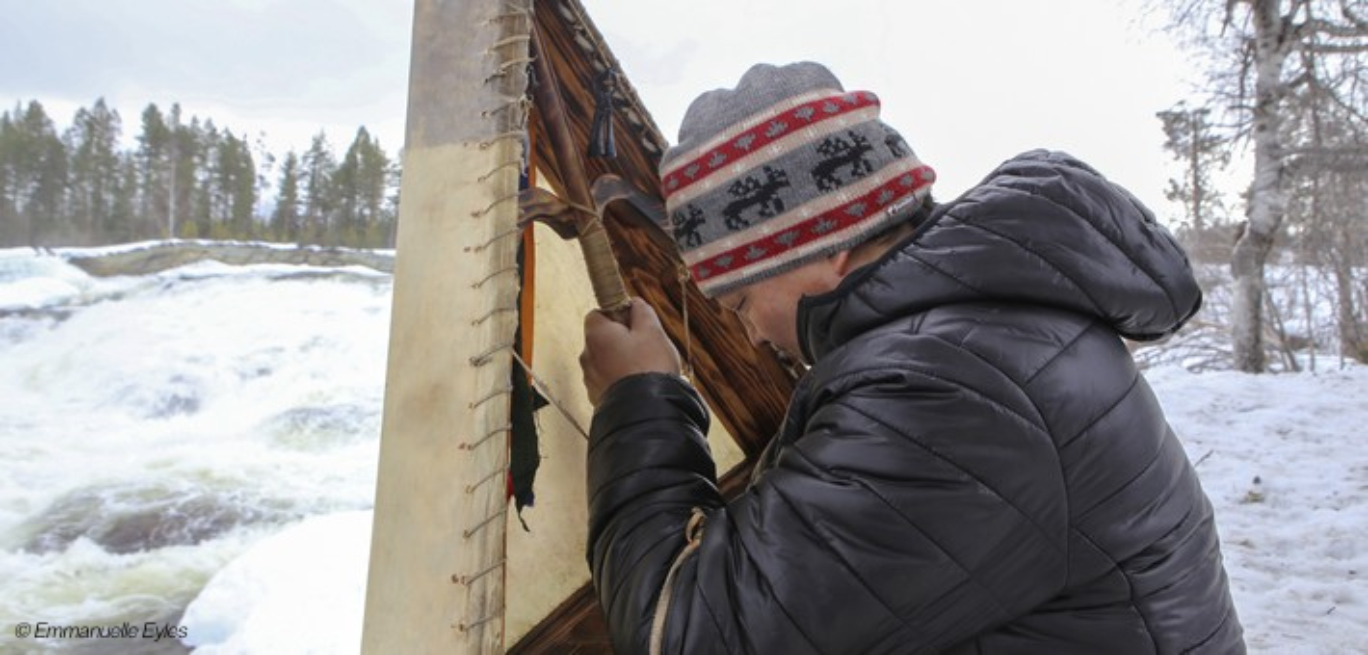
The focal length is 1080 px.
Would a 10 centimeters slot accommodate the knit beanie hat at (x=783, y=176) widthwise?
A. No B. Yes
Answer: A
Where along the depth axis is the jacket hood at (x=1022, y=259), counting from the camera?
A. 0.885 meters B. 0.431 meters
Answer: A
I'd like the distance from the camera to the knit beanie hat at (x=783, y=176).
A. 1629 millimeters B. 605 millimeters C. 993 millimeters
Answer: C
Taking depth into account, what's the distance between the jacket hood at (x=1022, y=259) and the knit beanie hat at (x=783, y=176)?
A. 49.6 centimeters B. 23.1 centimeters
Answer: B
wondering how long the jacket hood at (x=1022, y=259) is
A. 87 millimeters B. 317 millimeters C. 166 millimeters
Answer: B
